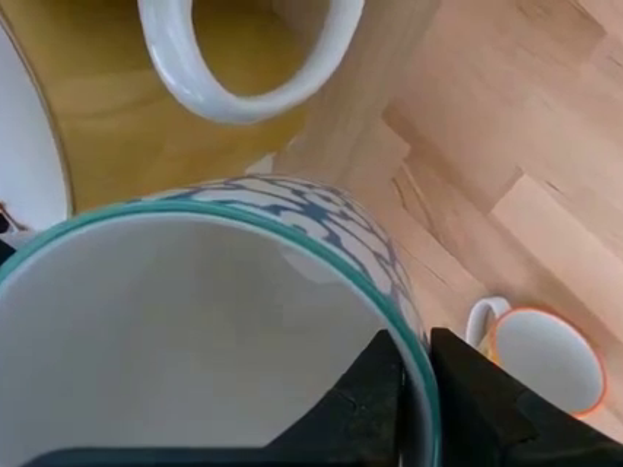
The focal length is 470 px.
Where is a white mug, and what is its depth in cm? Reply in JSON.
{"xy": [530, 342], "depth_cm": 34.7}
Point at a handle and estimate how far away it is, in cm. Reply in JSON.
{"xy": [203, 95], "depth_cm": 13.5}
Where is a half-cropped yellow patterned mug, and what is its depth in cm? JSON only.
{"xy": [108, 101], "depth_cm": 15.2}
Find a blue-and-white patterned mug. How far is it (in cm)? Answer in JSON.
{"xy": [174, 320], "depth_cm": 12.9}
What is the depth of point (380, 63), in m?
0.363
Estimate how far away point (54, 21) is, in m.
0.142
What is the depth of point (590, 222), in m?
0.316
